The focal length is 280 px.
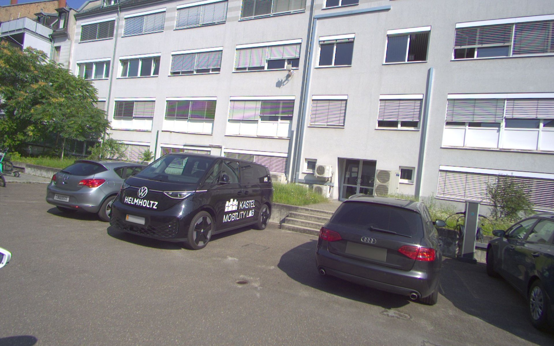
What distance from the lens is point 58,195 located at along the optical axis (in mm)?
6805

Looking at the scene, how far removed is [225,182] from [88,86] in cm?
1966

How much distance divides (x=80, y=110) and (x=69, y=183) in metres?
14.8

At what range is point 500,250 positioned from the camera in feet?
18.4

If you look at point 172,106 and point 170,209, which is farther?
point 172,106

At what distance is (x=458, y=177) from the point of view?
487 inches

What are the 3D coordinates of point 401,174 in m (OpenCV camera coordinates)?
(5.78, -0.27, 13.33)

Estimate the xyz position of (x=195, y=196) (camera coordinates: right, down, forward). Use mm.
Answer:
(-1550, 290, 5328)

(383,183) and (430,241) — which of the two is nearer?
(430,241)

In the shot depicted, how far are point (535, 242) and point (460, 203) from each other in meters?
8.78

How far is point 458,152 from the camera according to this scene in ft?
40.5

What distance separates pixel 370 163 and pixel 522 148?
6853 millimetres

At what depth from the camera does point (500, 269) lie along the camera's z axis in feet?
18.1

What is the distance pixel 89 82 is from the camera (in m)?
19.6

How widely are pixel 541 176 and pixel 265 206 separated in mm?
11170

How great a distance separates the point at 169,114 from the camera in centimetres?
1953

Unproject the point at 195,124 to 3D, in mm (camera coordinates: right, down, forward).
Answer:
(-5404, -3532, 18552)

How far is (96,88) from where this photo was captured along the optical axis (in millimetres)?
22517

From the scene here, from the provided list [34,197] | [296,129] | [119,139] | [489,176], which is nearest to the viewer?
[34,197]

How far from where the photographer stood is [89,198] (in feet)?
21.3

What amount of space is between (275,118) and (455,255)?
1255cm

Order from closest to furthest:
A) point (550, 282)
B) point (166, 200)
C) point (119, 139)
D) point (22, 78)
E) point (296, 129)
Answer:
point (550, 282)
point (166, 200)
point (296, 129)
point (22, 78)
point (119, 139)

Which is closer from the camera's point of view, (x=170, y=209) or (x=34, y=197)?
(x=170, y=209)
